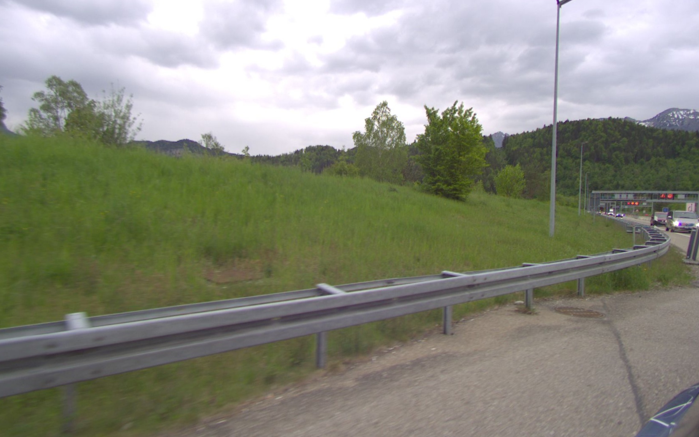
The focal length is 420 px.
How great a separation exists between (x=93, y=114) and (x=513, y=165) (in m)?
64.4

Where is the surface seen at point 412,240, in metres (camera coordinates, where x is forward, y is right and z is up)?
(10.68, 1.58, -0.52)

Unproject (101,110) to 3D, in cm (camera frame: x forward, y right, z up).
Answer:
(1819, -1115, 465)

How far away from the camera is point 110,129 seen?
18882 millimetres

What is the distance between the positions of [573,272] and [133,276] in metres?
6.32

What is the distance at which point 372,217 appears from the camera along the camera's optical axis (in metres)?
11.8

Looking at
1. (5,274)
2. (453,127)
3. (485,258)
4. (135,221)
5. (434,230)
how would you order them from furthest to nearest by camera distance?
(453,127)
(434,230)
(485,258)
(135,221)
(5,274)

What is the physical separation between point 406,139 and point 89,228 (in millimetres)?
35902

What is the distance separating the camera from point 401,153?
37.9m

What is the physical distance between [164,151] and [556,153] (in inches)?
631

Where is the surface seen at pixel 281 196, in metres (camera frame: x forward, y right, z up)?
(10.85, -1.78, 0.55)

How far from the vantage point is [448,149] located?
25.8m

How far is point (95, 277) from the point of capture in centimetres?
490

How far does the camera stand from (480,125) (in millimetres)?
26783

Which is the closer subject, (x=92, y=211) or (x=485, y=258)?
(x=92, y=211)

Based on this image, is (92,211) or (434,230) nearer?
(92,211)

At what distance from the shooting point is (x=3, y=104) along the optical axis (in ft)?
79.4

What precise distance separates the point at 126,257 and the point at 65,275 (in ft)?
3.62

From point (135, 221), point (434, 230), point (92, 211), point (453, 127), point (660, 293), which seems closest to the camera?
point (92, 211)

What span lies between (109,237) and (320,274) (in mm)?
3295

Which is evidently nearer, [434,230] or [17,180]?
[17,180]

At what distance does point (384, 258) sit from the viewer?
8.31 metres

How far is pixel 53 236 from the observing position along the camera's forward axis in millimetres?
5580
